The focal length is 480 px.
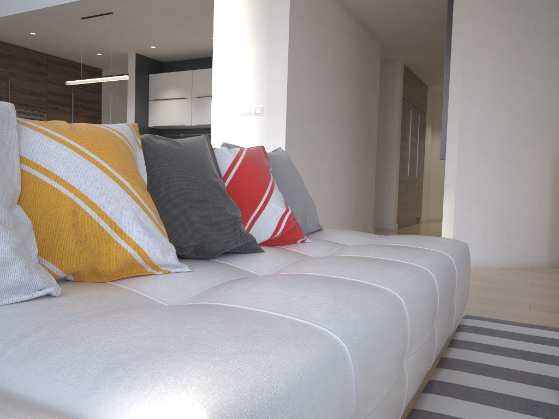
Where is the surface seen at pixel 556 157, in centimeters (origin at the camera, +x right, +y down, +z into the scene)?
(242, -45, 422)

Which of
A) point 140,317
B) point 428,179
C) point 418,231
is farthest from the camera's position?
point 428,179

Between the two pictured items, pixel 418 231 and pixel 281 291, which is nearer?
pixel 281 291

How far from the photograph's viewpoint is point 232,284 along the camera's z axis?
1140 mm

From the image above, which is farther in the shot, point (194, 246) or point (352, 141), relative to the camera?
point (352, 141)

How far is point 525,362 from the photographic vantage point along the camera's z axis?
186 cm

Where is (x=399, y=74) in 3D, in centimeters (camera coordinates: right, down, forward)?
(176, -198, 709)

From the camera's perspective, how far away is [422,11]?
5.04 metres

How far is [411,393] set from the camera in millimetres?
1303

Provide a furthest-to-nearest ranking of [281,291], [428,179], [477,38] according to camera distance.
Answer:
1. [428,179]
2. [477,38]
3. [281,291]

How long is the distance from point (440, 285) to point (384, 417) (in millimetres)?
699

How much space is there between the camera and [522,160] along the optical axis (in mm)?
4118

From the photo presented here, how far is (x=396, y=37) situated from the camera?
19.5ft

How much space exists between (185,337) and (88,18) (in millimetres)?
5794

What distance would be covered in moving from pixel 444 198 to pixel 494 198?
1.36 feet

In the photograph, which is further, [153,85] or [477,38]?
[153,85]

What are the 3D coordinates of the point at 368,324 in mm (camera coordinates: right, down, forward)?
(180, 232, 978)

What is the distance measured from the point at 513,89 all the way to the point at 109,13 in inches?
167

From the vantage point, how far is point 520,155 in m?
4.11

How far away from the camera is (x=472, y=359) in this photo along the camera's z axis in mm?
1873

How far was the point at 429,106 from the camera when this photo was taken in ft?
29.7

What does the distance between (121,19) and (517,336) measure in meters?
5.30

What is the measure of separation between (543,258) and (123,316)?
4282 millimetres
